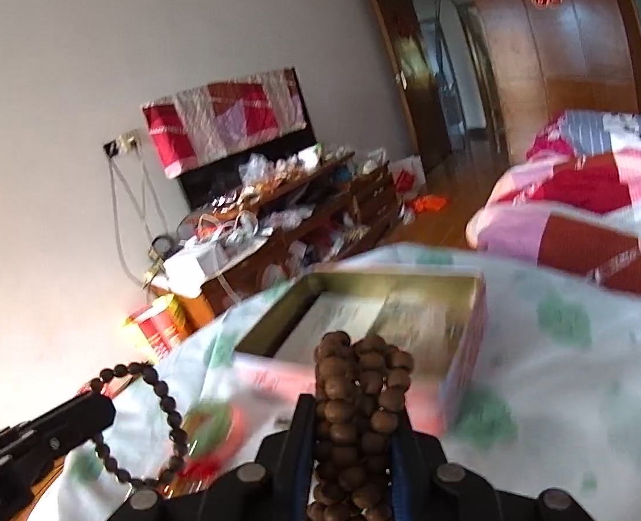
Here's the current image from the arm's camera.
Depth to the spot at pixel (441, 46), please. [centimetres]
~336 centimeters

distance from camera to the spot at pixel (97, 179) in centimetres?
~129 centimeters

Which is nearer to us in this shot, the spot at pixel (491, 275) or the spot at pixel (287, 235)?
the spot at pixel (491, 275)

